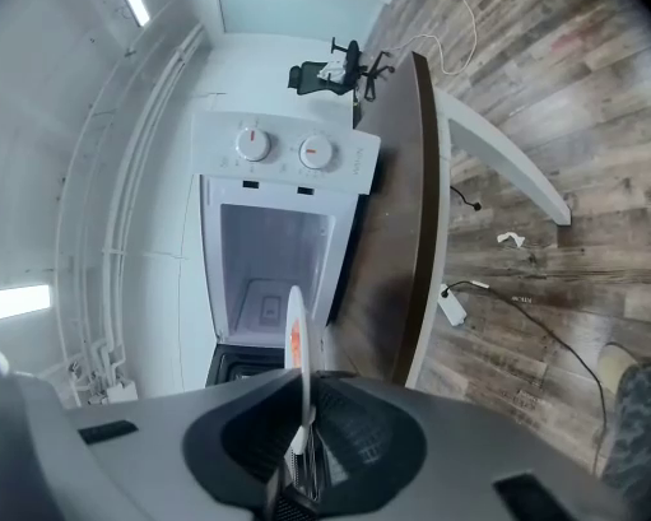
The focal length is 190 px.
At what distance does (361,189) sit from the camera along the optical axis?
0.244 m

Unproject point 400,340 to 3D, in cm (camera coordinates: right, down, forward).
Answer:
(7.6, 7.9, 17.8)

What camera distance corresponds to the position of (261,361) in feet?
1.103

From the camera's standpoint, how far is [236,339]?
13.95 inches

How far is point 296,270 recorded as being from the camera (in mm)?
592

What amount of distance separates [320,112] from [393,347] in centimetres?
302.5

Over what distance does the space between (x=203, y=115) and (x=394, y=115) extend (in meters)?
0.236

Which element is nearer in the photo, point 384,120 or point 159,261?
point 384,120

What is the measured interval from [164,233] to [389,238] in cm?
264.7

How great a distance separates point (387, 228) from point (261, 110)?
2916 mm

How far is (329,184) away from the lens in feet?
0.783

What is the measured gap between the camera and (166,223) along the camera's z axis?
190.4cm

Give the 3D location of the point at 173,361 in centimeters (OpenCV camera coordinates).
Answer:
(-193.9, 128.8, 185.5)

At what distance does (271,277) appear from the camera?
582mm

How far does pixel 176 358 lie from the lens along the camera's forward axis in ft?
6.125

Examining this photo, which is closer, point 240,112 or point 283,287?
point 240,112

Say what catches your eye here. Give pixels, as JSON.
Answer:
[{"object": "plate", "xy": [297, 326]}]

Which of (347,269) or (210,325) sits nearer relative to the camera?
(347,269)
